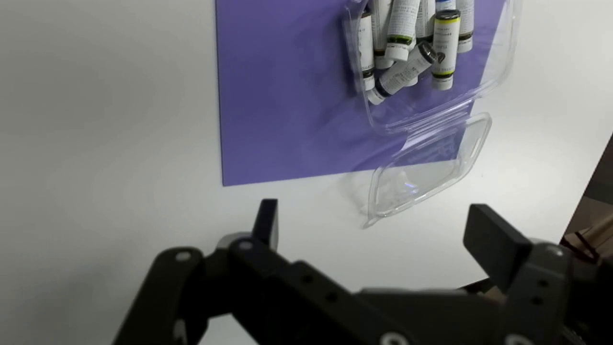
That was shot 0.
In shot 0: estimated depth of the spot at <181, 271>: 100 mm
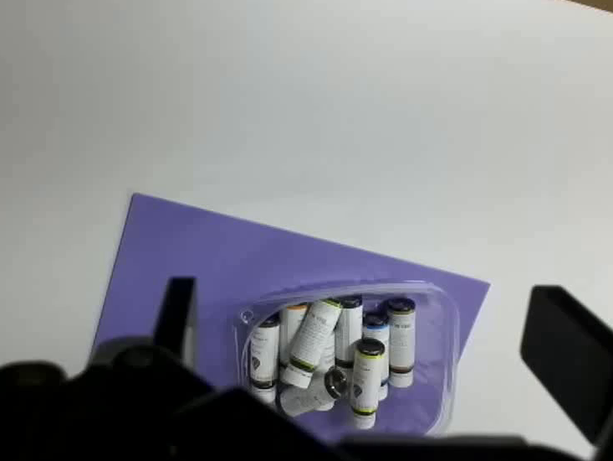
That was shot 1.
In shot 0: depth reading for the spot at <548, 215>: 683 mm
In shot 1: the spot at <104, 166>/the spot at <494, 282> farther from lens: The spot at <494, 282>
